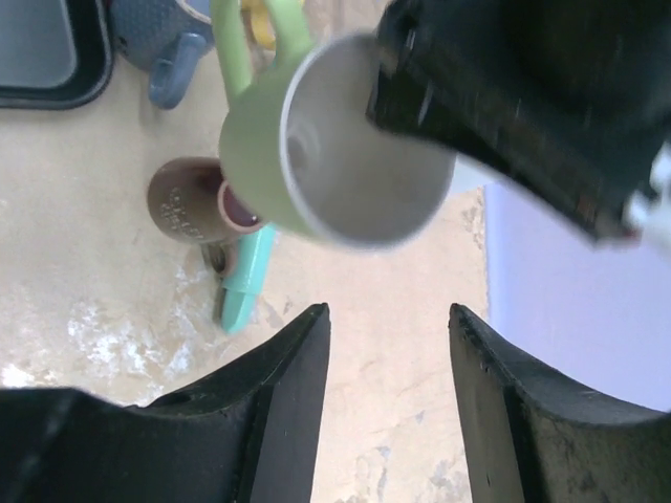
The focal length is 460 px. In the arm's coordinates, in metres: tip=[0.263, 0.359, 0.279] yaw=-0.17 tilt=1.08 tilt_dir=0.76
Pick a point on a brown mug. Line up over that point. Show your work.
Brown mug: at (200, 215)
Going straight down, the gripper lands at: (113, 288)
Offset right in the image ≈ 0.031 m
Offset up in the image ≈ 0.050 m
Image right, in the arm's axes = (cos(yaw), sin(yaw)) = (cos(-0.17), sin(-0.17)) = (0.986, -0.169)
Image up, in the arm's axes = (-sin(yaw), cos(yaw)) = (0.169, 0.986)
Move = offset right × image right + offset up × image up = 0.031 × (0.986, -0.169) + 0.050 × (0.169, 0.986) = (0.039, 0.044) m
New position = tip + move = (0.263, 0.359) + (0.039, 0.044) = (0.302, 0.403) m
Length of the move = √(0.039² + 0.044²) = 0.059 m
Lined up already (within 0.02 m)? 0.059 ≥ 0.02, so no
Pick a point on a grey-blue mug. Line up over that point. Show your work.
Grey-blue mug: at (164, 39)
Going straight down, the gripper lands at: (113, 288)
Offset right in the image ≈ 0.010 m
Offset up in the image ≈ 0.159 m
Image right, in the arm's axes = (cos(yaw), sin(yaw)) = (cos(-0.17), sin(-0.17)) = (0.986, -0.169)
Image up, in the arm's axes = (-sin(yaw), cos(yaw)) = (0.169, 0.986)
Move = offset right × image right + offset up × image up = 0.010 × (0.986, -0.169) + 0.159 × (0.169, 0.986) = (0.037, 0.155) m
New position = tip + move = (0.263, 0.359) + (0.037, 0.155) = (0.300, 0.514) m
Length of the move = √(0.037² + 0.155²) = 0.159 m
Lined up already (within 0.02 m)? 0.159 ≥ 0.02, so no
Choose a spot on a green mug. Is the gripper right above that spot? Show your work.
Green mug: at (346, 182)
Going straight down, the gripper lands at: (113, 288)
Offset right in the image ≈ 0.035 m
Offset up in the image ≈ 0.059 m
Image right, in the arm's axes = (cos(yaw), sin(yaw)) = (cos(-0.17), sin(-0.17)) = (0.986, -0.169)
Image up, in the arm's axes = (-sin(yaw), cos(yaw)) = (0.169, 0.986)
Move = offset right × image right + offset up × image up = 0.035 × (0.986, -0.169) + 0.059 × (0.169, 0.986) = (0.044, 0.052) m
New position = tip + move = (0.263, 0.359) + (0.044, 0.052) = (0.307, 0.411) m
Length of the move = √(0.044² + 0.052²) = 0.068 m
Lined up (within 0.02 m)? 0.068 ≥ 0.02, so no
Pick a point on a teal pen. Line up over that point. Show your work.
Teal pen: at (244, 283)
Going straight down, the gripper lands at: (113, 288)
Offset right in the image ≈ 0.085 m
Offset up in the image ≈ 0.000 m
Image right, in the arm's axes = (cos(yaw), sin(yaw)) = (cos(-0.17), sin(-0.17)) = (0.986, -0.169)
Image up, in the arm's axes = (-sin(yaw), cos(yaw)) = (0.169, 0.986)
Move = offset right × image right + offset up × image up = 0.085 × (0.986, -0.169) + 0.000 × (0.169, 0.986) = (0.084, -0.014) m
New position = tip + move = (0.263, 0.359) + (0.084, -0.014) = (0.347, 0.345) m
Length of the move = √(0.084² + (-0.014)²) = 0.085 m
Lined up already (within 0.02 m)? 0.085 ≥ 0.02, so no
